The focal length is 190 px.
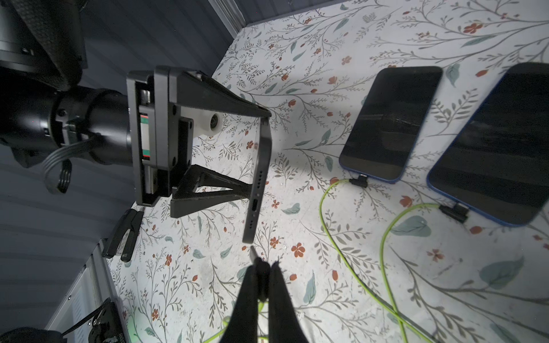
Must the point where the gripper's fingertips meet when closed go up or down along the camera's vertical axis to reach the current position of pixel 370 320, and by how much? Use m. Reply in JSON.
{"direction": "down", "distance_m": 0.081}

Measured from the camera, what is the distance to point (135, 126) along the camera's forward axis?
0.131 m

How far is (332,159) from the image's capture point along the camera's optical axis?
264 mm

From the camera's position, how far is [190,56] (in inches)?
22.75

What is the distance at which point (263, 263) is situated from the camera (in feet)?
0.306

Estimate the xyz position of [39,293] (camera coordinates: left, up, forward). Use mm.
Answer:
(537, -277, 455)

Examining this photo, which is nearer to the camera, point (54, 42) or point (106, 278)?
point (54, 42)

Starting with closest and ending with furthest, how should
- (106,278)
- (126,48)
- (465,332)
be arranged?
(465,332) < (106,278) < (126,48)

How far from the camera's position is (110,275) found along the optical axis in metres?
0.424

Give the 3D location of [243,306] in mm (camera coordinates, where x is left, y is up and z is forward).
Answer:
(8, -46, 68)

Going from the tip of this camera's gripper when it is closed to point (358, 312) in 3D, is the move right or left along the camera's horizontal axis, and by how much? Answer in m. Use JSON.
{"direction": "right", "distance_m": 0.089}

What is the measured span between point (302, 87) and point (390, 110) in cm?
15.8

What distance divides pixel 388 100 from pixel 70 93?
0.320 m

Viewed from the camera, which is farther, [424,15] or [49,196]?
[49,196]

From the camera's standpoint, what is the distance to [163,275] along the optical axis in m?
0.340

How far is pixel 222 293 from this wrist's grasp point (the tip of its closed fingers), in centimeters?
21.4

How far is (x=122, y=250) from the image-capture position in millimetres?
425

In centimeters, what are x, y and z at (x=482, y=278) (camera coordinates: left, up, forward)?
(-17.4, -8.3, 15.5)

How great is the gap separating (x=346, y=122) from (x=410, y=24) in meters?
0.170

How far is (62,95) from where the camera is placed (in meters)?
0.137

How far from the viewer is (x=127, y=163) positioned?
15.0 cm

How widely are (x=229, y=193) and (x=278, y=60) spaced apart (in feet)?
1.151

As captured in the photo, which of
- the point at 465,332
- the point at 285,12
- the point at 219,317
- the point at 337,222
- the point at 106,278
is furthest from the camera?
the point at 285,12

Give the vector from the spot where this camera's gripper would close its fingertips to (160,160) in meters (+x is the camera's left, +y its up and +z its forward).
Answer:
(0.079, 0.056, 0.047)

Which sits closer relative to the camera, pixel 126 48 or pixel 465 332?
pixel 465 332

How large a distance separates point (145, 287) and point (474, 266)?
1.491 feet

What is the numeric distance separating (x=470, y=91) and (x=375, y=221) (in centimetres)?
17.0
